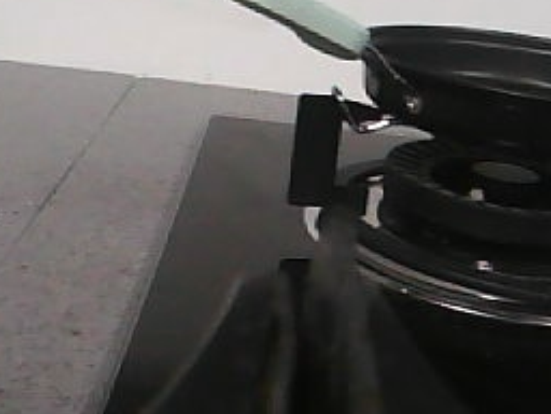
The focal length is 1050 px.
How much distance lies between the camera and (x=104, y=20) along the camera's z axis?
734 millimetres

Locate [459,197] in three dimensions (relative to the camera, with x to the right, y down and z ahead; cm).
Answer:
(7.8, -0.4, 44.4)

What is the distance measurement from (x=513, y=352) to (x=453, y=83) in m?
0.101

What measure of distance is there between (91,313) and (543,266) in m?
0.179

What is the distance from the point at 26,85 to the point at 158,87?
0.290 feet

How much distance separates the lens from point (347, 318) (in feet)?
0.367

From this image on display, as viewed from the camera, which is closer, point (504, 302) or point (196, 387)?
point (196, 387)

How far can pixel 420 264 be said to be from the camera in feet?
1.372

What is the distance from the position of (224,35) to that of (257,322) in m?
0.640

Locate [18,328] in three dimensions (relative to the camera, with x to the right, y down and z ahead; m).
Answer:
(-0.088, 0.041, 0.374)

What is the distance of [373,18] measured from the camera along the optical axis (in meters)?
0.727

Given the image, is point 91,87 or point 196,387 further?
point 91,87

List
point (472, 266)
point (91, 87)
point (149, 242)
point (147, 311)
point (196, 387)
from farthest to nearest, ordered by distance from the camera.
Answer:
1. point (91, 87)
2. point (149, 242)
3. point (472, 266)
4. point (147, 311)
5. point (196, 387)

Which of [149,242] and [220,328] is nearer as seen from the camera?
[220,328]

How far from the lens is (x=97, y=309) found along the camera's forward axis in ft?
1.294

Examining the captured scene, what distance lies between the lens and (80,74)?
73.5cm

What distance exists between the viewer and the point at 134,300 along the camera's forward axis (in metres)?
0.403

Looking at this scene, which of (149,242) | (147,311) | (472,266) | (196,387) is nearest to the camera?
(196,387)

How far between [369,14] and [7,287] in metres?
0.397

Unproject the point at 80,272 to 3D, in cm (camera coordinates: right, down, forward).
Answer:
(-7.6, 2.5, 42.3)

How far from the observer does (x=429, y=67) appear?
510mm

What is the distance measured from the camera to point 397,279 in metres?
0.420

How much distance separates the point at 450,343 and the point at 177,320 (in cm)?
9.9
